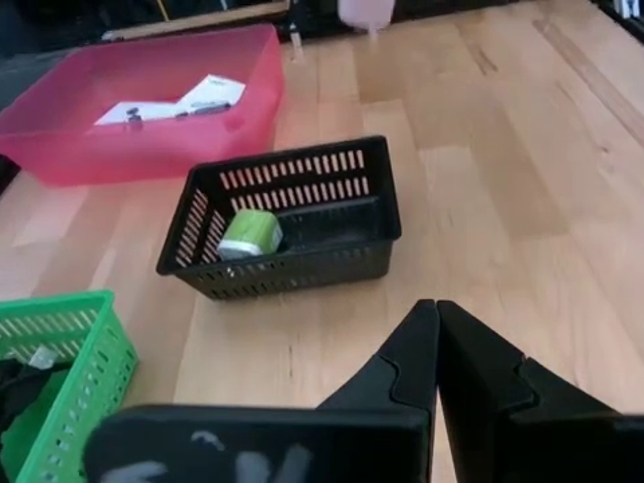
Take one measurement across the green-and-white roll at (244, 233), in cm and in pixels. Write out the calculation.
Physical span ~ 4.1 cm
Opposite edges: (223, 237), (280, 228)
Apparent span = sqrt((280 - 223)**2 + (237 - 228)**2) = 58 px
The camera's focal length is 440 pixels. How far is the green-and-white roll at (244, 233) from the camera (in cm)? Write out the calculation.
Depth = focal length * physical span / apparent span = 440 * 4.1 / 58 = 31.1 cm
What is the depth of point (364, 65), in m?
0.539
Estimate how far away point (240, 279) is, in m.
0.285
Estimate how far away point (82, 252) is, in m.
0.369
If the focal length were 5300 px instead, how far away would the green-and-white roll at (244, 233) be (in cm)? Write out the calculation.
Depth = focal length * physical span / apparent span = 5300 * 4.1 / 58 = 374.7 cm
